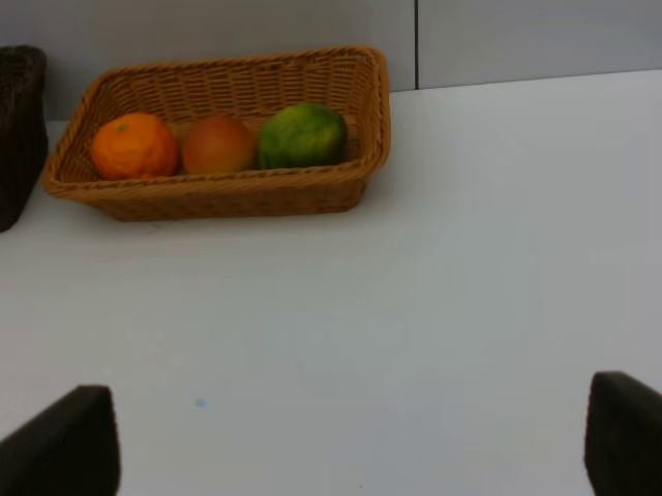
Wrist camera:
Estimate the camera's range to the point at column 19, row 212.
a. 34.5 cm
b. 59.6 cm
b. 59.6 cm
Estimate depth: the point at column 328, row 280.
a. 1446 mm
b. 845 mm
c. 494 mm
c. 494 mm
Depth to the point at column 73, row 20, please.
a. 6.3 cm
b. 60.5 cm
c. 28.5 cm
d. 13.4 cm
b. 60.5 cm
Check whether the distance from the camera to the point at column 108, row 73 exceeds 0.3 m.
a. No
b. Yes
b. Yes
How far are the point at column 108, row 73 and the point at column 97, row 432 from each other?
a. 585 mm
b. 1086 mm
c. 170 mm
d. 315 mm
a. 585 mm
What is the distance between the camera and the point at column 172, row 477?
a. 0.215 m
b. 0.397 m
b. 0.397 m
